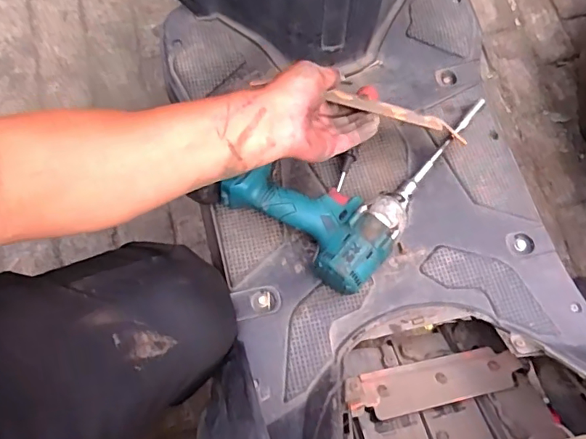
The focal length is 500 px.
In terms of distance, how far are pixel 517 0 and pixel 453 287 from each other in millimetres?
870

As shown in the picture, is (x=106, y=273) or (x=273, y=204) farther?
(x=273, y=204)

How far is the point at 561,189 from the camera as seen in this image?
100.9 centimetres

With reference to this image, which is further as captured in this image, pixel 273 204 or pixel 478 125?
pixel 478 125

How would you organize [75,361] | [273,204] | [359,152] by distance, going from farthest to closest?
[359,152] → [273,204] → [75,361]

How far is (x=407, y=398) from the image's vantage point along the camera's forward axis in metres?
0.54

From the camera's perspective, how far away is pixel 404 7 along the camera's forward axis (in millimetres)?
708

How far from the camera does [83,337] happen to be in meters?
0.46

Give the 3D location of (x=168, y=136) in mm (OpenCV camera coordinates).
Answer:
(-107, -71, 434)

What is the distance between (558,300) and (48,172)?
54.1cm

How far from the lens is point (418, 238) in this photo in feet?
1.97

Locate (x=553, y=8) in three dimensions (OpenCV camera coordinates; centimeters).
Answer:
(59.0, -47.8, 113.1)

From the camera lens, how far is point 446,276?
58.3 centimetres

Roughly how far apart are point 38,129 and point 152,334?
20.3 cm

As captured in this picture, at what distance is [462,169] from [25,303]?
513 mm

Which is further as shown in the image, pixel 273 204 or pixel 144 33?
pixel 144 33

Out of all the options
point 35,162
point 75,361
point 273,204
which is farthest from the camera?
point 273,204

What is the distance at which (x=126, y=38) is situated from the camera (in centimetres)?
106.1

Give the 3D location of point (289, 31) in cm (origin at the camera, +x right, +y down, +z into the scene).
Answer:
(-0.5, -23.8, 63.6)

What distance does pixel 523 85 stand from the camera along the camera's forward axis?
42.39 inches

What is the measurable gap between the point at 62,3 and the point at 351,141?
847mm

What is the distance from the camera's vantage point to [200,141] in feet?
1.44

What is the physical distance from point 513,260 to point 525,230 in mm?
43
